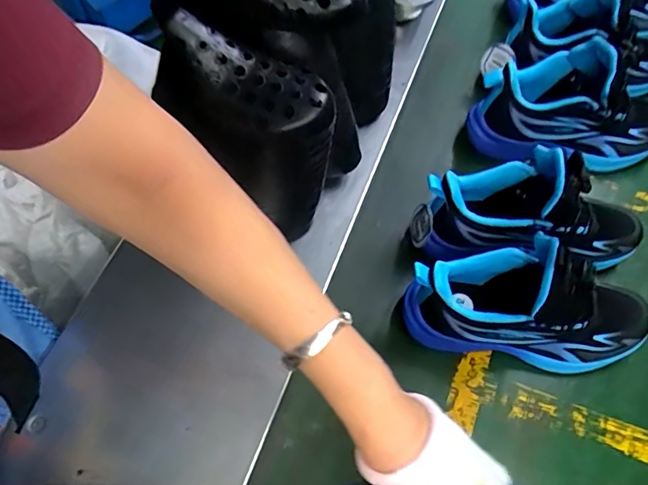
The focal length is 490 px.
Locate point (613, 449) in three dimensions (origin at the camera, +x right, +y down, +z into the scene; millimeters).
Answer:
(291, 208, 480)

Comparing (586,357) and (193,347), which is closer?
(586,357)

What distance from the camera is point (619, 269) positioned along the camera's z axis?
55.6 cm

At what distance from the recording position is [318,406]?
48.6 centimetres

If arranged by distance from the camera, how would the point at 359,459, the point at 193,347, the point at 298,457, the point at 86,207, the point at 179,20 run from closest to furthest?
1. the point at 86,207
2. the point at 359,459
3. the point at 179,20
4. the point at 298,457
5. the point at 193,347

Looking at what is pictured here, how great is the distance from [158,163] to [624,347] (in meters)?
0.474

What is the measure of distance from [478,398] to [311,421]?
174mm

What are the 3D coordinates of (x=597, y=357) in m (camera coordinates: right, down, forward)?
(0.276, 0.117, 0.486)

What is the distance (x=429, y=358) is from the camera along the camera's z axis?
1.718 ft

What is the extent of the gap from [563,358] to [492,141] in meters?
0.282

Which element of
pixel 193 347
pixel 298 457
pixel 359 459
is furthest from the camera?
pixel 193 347

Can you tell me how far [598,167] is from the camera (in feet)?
2.061

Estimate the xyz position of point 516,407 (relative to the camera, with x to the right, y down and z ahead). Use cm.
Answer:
(19.8, 17.0, 49.3)

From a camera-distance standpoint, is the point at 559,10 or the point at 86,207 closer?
the point at 86,207

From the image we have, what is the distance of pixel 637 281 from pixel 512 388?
0.649 feet

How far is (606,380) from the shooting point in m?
0.508

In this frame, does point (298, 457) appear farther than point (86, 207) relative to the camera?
Yes

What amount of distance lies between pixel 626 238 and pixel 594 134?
5.71 inches

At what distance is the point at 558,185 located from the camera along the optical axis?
45.4 centimetres

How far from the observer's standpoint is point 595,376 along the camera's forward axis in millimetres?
510

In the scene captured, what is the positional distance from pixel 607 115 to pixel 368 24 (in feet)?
0.995

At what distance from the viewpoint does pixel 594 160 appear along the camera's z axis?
0.619 meters

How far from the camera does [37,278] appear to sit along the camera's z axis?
691 mm
